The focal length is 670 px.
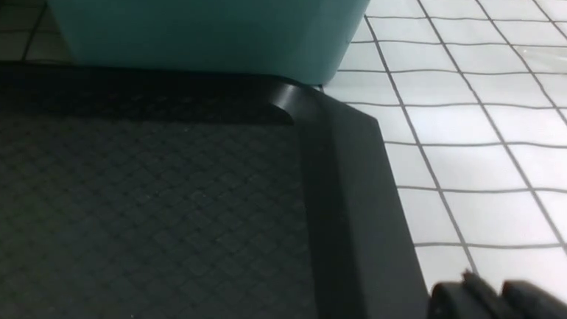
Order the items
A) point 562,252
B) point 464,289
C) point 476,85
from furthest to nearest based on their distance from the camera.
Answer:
point 476,85, point 562,252, point 464,289

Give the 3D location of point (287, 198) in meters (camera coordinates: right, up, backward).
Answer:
(0.002, -0.021, -0.351)

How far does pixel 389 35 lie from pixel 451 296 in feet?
1.40

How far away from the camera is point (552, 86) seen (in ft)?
1.55

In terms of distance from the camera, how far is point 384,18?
0.53m

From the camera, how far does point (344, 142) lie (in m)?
0.35

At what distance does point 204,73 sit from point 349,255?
173 mm

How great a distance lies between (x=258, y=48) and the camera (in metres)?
0.41

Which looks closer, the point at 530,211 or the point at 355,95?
the point at 530,211

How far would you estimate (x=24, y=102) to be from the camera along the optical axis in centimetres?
38.8

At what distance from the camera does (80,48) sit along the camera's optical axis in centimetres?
40.6

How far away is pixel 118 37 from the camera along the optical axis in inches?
15.59

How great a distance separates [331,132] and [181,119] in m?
0.09

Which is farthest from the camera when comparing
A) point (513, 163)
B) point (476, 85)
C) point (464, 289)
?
point (476, 85)

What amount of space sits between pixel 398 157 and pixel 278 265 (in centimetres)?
11.7

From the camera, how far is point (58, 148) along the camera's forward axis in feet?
1.18

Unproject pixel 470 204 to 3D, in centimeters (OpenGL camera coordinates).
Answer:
(10.0, -2.4, -36.7)

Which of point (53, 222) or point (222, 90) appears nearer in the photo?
point (53, 222)

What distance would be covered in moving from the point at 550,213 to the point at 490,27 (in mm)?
214

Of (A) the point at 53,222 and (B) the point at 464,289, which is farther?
(A) the point at 53,222

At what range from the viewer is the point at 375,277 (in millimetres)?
285

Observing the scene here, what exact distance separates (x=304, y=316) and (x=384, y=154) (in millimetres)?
103

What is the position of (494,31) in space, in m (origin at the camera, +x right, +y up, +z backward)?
(0.163, 0.100, -0.532)
